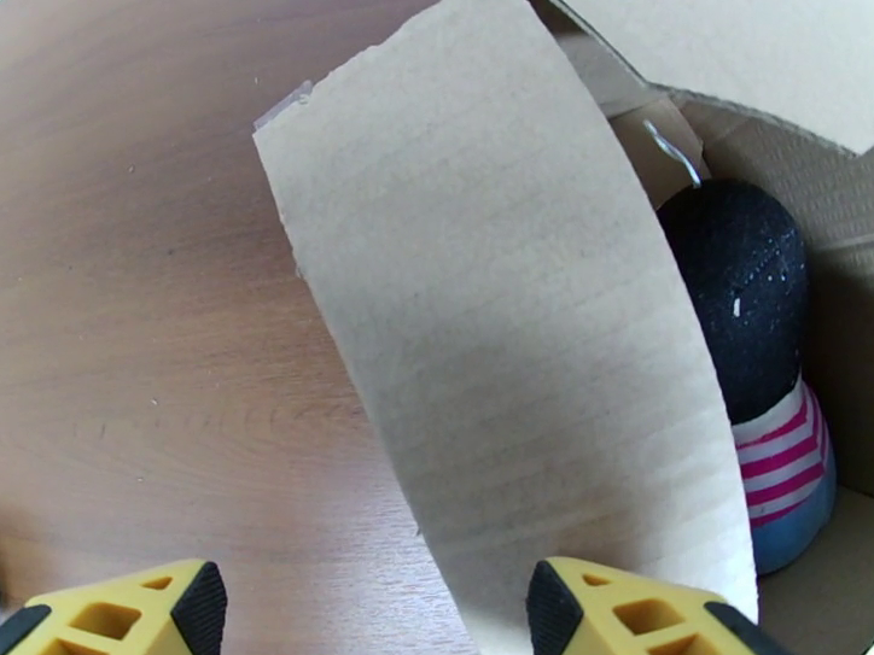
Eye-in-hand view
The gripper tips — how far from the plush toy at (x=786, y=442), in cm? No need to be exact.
Around 16 cm
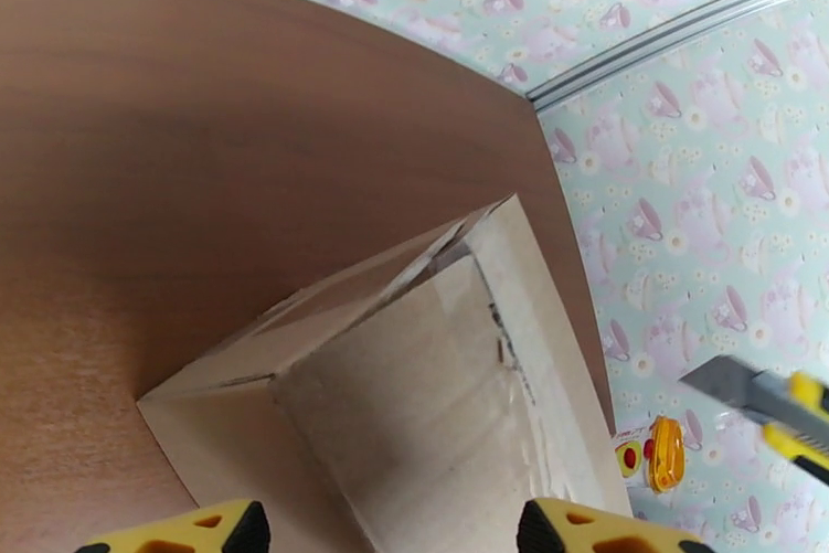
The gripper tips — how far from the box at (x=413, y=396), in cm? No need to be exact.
Around 3 cm
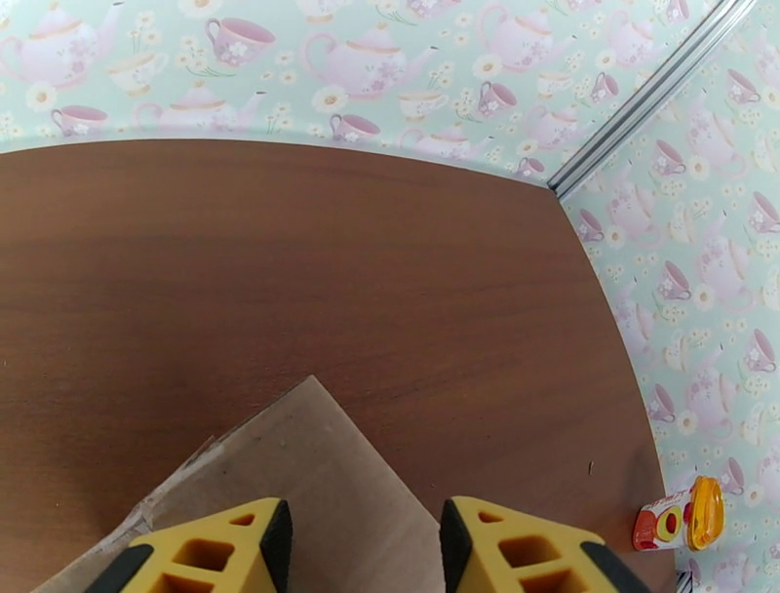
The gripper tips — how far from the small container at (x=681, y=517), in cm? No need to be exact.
Around 45 cm
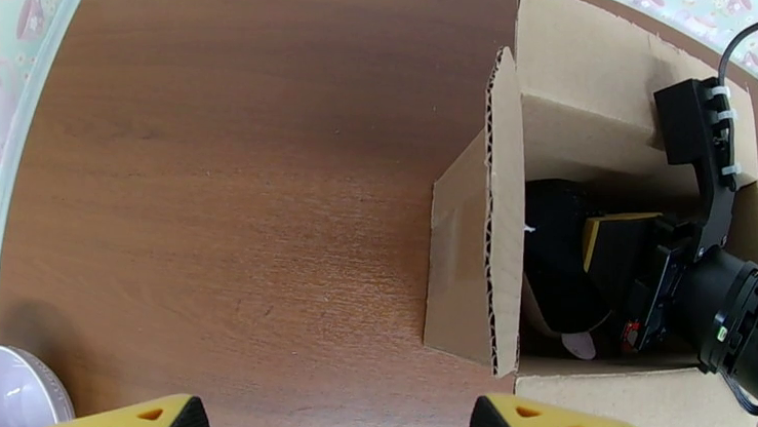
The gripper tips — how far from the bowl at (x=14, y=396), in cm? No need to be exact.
Around 35 cm
